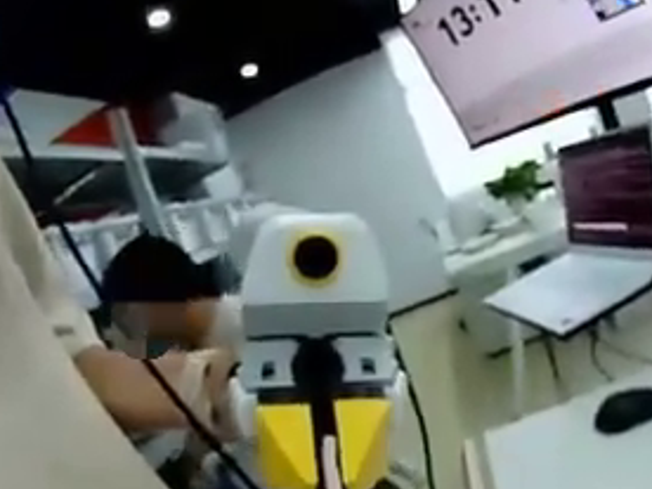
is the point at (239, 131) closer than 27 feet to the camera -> Yes
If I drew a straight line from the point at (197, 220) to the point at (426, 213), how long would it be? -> Approximately 8.4 feet
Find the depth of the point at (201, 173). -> Approximately 10.2 feet
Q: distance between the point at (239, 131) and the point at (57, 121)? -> Approximately 7.7 feet
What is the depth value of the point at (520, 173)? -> Approximately 8.6 feet
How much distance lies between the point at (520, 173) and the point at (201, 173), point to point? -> Approximately 6.3 feet
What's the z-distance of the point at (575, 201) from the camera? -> Approximately 3.1 feet
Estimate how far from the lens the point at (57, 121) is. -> Approximately 8.6 feet
